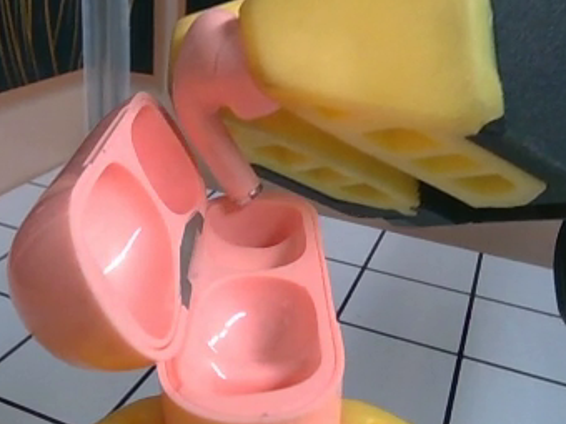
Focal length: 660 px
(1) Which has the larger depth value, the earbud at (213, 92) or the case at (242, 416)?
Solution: earbud
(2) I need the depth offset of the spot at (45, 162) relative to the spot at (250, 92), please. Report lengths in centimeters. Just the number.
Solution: 67.3
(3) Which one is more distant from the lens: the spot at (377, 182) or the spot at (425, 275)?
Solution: spot at (425, 275)
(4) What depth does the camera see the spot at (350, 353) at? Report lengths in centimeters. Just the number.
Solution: 51.0
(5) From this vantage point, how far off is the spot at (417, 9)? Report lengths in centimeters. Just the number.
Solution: 9.5
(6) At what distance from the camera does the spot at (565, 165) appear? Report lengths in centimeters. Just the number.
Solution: 10.8
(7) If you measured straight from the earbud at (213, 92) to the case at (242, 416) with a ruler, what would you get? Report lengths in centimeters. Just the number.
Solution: 5.5
